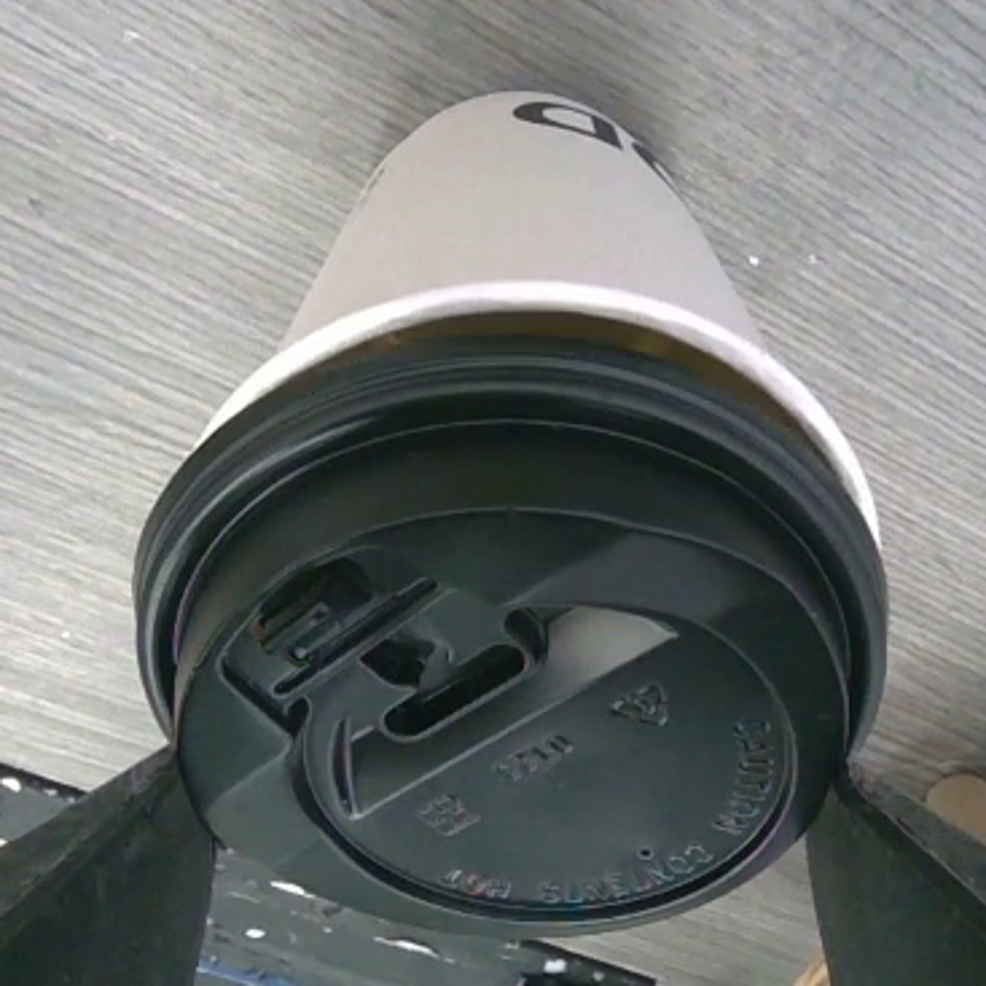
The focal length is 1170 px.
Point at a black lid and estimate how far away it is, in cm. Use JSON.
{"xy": [514, 570], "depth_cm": 11.3}
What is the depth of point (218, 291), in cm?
23.4
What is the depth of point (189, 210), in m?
0.223
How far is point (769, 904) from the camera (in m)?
0.379
